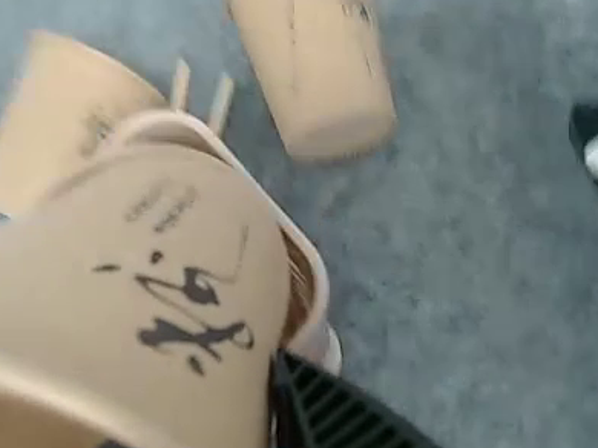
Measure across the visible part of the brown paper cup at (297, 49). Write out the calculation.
Real span ≈ 6.0 cm
Edges: (251, 58), (378, 35)
Apparent span = sqrt((378 - 251)^2 + (58 - 35)^2) = 129 px
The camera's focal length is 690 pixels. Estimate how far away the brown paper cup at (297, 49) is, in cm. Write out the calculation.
Distance = focal length * real span / apparent span = 690 * 6.0 / 129 = 32.1 cm
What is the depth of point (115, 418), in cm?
8.6
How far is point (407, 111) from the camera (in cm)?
35.5
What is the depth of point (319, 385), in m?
0.12
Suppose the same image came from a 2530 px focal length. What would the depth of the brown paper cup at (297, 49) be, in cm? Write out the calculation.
Distance = focal length * real span / apparent span = 2530 * 6.0 / 129 = 117.7 cm
